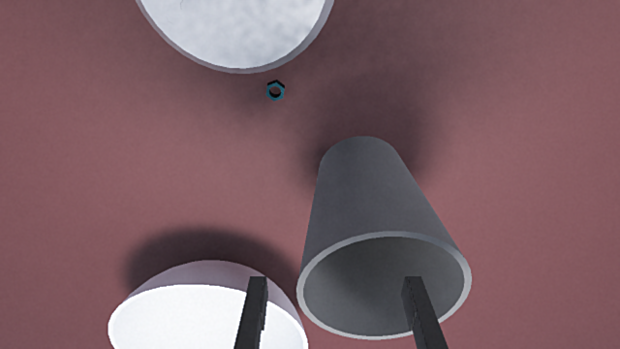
With respect to the gripper tips, the lateral displacement of the nut @ (271, 94) is 0.031 m to the left.
Measured along the approach axis, the fingertips are short of the bowl @ (201, 310) by 0.102 m.
The lateral offset of the bowl @ (201, 310) from the gripper fingertips is 0.106 m to the left.
From the end effector fingertips to the cup @ (376, 267) it is 0.076 m.
The spot at (579, 271) sits 0.264 m from the gripper's fingertips.
Ignoring sideways offset, the nut @ (271, 94) is ahead of the fingertips along the tool axis by 0.101 m.
Taken left-right from the claw, the spot at (141, 272) is located 0.148 m to the left.
